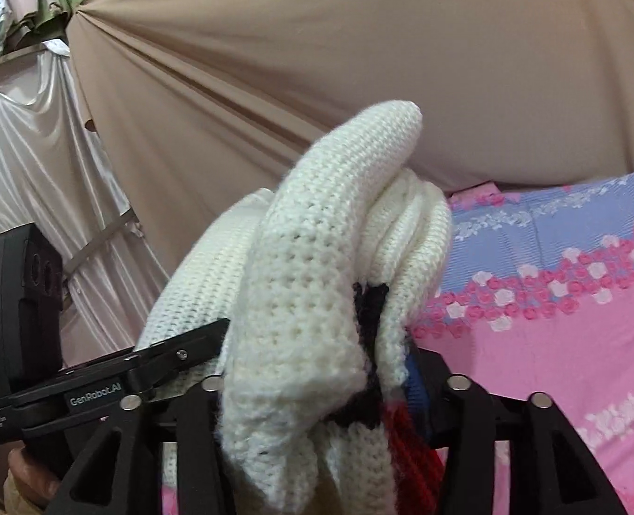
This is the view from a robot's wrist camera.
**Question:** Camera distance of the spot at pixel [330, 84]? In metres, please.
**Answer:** 0.484 metres

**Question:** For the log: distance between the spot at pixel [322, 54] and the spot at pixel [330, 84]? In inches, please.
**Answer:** 2.6 inches

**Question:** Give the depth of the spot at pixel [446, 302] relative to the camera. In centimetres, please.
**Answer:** 48.3 centimetres

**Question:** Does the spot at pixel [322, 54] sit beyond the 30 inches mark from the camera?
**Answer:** no

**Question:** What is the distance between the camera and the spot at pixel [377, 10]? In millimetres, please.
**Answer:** 349 millimetres

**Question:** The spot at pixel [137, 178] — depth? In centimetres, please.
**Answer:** 71.0 centimetres

